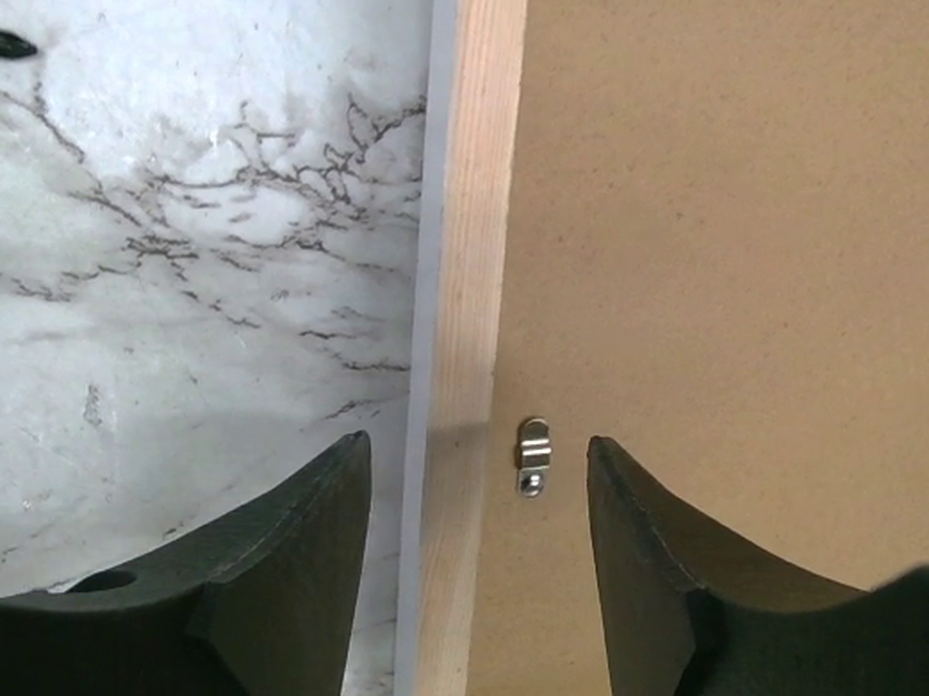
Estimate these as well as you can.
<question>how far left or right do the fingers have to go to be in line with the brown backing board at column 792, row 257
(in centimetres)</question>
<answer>8.4 cm to the right</answer>
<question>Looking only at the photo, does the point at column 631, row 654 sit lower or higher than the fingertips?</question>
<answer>lower</answer>
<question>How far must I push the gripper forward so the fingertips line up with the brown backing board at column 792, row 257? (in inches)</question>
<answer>roughly 2.5 in</answer>
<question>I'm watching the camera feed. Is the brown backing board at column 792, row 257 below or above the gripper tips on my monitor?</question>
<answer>above</answer>
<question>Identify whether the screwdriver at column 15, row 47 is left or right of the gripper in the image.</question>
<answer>left</answer>
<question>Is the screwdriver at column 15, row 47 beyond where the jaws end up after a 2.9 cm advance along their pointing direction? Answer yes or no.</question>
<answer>yes</answer>
